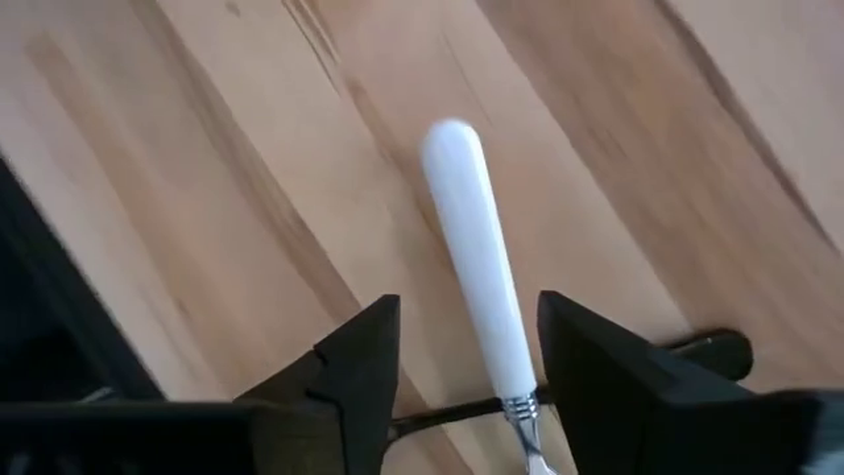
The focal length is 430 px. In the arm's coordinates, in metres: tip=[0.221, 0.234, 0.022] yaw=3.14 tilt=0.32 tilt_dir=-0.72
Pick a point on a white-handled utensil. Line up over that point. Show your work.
White-handled utensil: pixel (471, 284)
Spot straight below the gripper: (482, 289)
Gap right in the picture: about -0.003 m
Gap up in the picture: about 0.001 m
Picture right, in the arm's axes = (cos(yaw), sin(yaw)) = (cos(3.14), sin(3.14)) = (-1.000, 0.002)
Picture up, in the arm's axes = (-sin(yaw), cos(yaw)) = (-0.002, -1.000)
Move = gap right * picture right + gap up * picture up = -0.003 * (-1.000, 0.002) + 0.001 * (-0.002, -1.000) = (0.003, -0.001) m
Goal = tip + move = (0.221, 0.234) + (0.003, -0.001) = (0.224, 0.233) m
Distance to move = sqrt(0.003^2 + (-0.001)^2) = 0.003 m
Lined up to begin with (within 0.02 m)? 0.003 < 0.02, so yes
